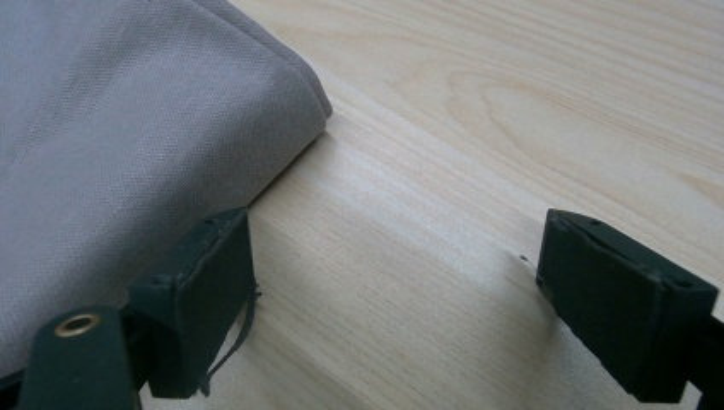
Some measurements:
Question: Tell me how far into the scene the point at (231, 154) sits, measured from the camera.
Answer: Depth: 4 in.

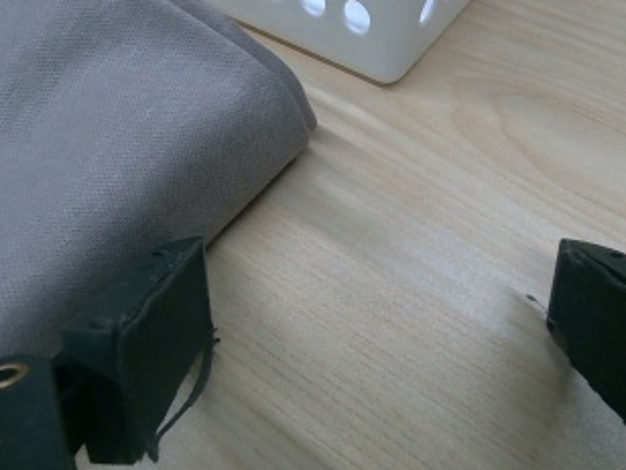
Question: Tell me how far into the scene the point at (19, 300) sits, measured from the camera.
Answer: Depth: 3 in.

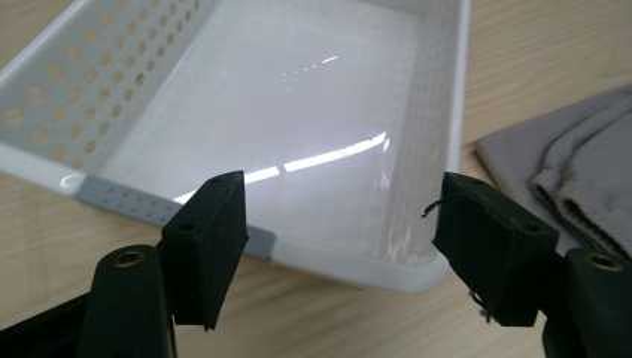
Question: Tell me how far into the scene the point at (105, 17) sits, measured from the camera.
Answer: Depth: 8 in.

